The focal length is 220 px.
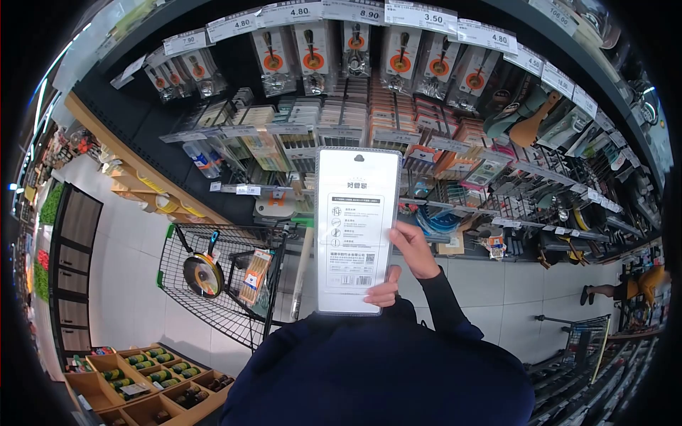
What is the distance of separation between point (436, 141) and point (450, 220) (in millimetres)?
935

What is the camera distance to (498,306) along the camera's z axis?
1519 mm

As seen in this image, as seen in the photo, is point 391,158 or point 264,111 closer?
point 391,158

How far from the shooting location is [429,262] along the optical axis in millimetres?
357

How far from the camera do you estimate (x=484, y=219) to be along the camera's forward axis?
126.5 centimetres

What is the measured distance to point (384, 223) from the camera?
1.151ft

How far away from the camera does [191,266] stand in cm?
104.8

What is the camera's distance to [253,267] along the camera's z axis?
45.14 inches

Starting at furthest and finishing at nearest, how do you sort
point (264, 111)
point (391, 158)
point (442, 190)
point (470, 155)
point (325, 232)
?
1. point (442, 190)
2. point (470, 155)
3. point (264, 111)
4. point (325, 232)
5. point (391, 158)

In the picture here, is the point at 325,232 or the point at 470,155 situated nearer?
the point at 325,232

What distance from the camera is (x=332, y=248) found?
0.365 metres

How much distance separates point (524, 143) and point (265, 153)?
31.57 inches

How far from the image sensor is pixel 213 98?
0.587 metres

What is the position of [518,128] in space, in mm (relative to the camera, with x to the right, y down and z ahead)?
(463, -251, 412)

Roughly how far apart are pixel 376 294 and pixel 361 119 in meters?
0.426

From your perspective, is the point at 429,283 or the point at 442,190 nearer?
the point at 429,283

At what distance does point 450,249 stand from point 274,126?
1412 millimetres

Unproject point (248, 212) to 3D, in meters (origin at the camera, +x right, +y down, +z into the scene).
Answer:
(-0.594, -0.058, 1.248)

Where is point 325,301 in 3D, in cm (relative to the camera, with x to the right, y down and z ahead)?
(-3.9, 15.3, 39.8)

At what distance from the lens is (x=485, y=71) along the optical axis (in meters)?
0.321

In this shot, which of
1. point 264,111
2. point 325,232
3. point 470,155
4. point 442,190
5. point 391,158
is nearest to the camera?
point 391,158

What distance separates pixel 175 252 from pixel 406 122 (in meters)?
1.290

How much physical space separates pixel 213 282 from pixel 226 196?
494 mm
